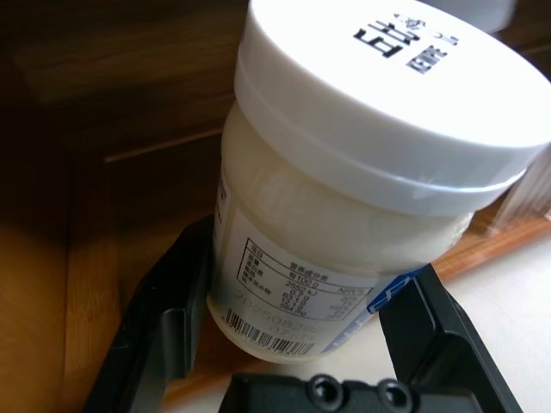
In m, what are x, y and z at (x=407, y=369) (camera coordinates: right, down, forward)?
(0.031, 0.038, 0.078)

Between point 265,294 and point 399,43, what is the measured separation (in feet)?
0.18

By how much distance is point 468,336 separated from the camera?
67 millimetres

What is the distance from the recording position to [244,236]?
66 millimetres

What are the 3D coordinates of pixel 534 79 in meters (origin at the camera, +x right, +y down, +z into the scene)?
(0.048, -0.024, 0.063)

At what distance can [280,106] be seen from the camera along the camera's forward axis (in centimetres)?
5.5

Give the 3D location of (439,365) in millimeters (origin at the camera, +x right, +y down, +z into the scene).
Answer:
(35, 34, 72)

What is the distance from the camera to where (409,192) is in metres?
0.05

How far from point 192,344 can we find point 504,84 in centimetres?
8.0

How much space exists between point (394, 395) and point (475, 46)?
6.8cm

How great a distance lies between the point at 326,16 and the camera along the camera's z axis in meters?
0.06

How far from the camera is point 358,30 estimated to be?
60 mm

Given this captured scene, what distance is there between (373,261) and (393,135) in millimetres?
23

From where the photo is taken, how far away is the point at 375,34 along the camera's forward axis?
0.198 feet

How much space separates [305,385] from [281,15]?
6.5 centimetres

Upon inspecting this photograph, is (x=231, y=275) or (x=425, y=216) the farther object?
(x=231, y=275)

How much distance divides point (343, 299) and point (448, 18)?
0.210ft

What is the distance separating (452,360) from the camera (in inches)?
2.73

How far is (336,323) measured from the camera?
0.255 feet
